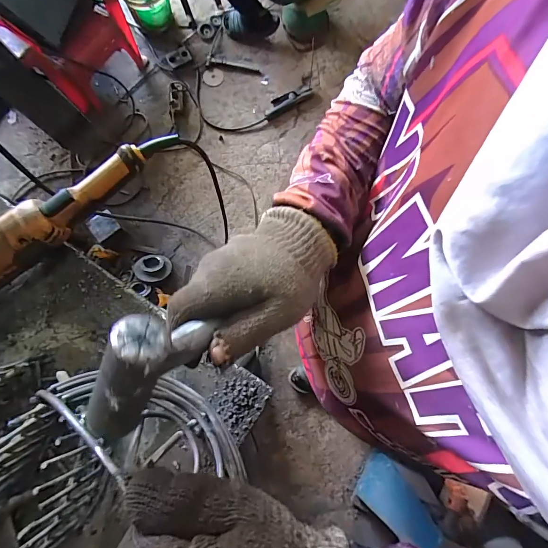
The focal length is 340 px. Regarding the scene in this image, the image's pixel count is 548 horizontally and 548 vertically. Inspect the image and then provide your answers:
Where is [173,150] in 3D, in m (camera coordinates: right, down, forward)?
(-0.424, -0.523, 1.382)

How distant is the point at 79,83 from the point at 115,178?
1.170m

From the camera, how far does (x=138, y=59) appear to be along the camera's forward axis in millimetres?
1401

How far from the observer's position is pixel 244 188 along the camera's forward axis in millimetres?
1374

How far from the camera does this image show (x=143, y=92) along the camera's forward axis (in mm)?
1400

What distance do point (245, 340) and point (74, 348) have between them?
296 mm

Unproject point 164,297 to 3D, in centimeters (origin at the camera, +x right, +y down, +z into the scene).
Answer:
(-38.3, 7.9, 115.4)

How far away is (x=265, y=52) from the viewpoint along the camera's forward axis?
1.430 metres

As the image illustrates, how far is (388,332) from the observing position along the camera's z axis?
0.261 m

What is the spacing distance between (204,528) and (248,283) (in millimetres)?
137

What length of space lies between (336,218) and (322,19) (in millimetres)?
1481

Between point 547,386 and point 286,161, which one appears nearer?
point 547,386

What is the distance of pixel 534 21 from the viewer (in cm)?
16.1

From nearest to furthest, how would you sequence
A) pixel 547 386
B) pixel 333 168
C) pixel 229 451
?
pixel 547 386, pixel 229 451, pixel 333 168

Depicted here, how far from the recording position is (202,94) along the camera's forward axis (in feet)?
4.584

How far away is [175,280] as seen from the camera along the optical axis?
49.84 inches

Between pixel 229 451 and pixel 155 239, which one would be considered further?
pixel 155 239

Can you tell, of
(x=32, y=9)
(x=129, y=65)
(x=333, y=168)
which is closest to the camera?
(x=333, y=168)

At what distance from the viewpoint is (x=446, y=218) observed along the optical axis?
7.10 inches

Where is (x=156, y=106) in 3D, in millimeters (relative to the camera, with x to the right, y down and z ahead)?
(-508, -720, 1402)

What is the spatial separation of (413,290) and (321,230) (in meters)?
0.080

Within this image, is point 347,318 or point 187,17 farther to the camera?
point 187,17

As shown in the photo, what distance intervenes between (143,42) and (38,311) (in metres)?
1.464
